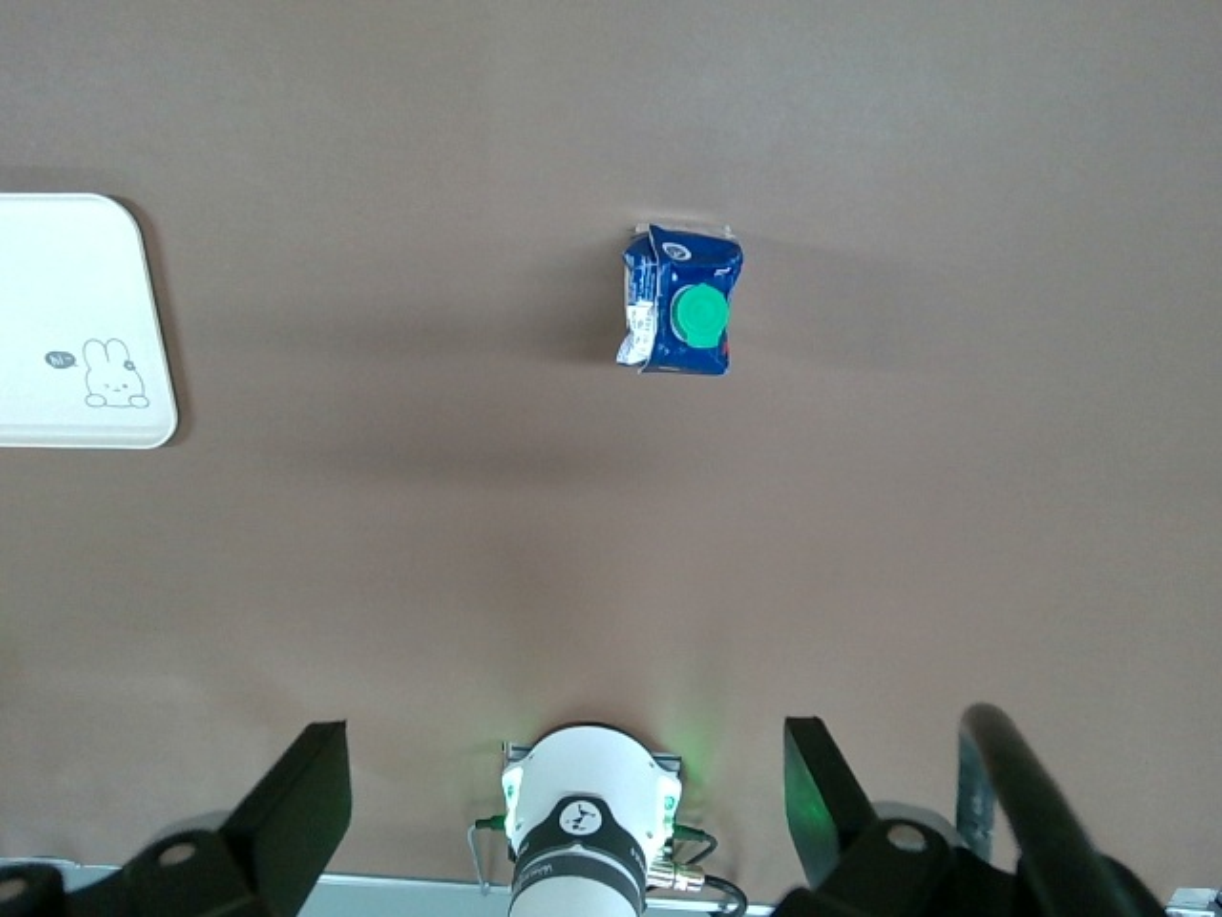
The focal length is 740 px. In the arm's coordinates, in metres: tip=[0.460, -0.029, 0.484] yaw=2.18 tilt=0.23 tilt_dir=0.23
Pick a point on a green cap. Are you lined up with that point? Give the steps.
Green cap: at (701, 306)
Where the gripper would land: (646, 343)
Offset right in the picture ≈ 0.037 m
Offset up in the picture ≈ 0.057 m
Picture right, in the arm's axes = (cos(yaw), sin(yaw)) = (cos(2.18), sin(2.18)) = (-0.572, 0.820)
Picture up, in the arm's axes = (-sin(yaw), cos(yaw)) = (-0.820, -0.572)
Move = offset right × picture right + offset up × picture up = 0.037 × (-0.572, 0.820) + 0.057 × (-0.820, -0.572) = (-0.068, -0.002) m
Goal = tip + move = (0.460, -0.029) + (-0.068, -0.002) = (0.392, -0.031) m
Length of the move = √((-0.068)² + (-0.002)²) = 0.068 m
Lined up (within 0.02 m)? 0.068 ≥ 0.02, so no
